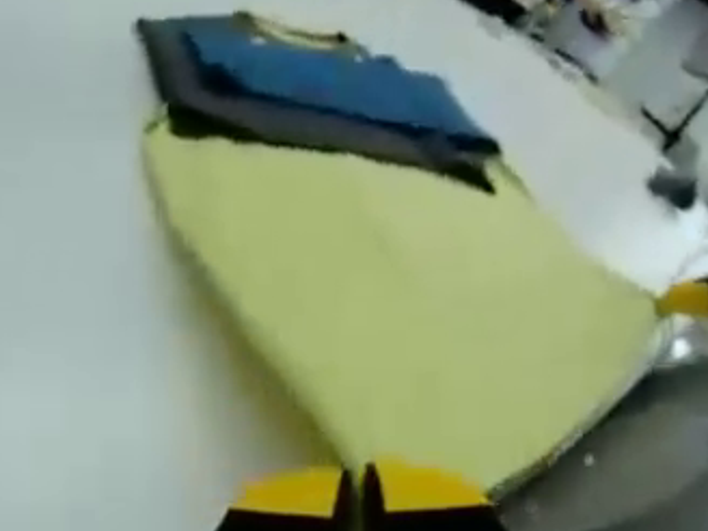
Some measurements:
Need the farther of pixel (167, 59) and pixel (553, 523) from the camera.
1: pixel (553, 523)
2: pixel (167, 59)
2
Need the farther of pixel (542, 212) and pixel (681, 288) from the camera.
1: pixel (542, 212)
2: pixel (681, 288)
1
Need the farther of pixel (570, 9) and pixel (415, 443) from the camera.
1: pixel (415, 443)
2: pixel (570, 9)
2
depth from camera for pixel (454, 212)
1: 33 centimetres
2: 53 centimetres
1
